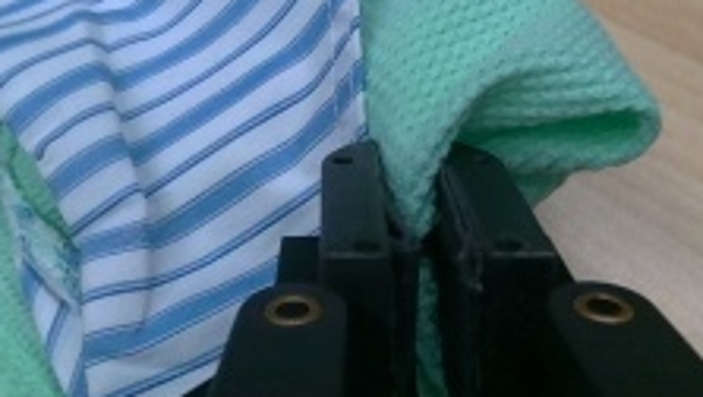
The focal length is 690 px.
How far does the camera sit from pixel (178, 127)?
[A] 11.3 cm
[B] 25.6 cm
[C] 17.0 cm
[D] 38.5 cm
A

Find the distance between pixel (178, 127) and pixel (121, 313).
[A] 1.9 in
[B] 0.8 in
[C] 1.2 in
C

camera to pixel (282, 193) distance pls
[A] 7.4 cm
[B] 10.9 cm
B

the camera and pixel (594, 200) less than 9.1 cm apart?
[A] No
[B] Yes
A

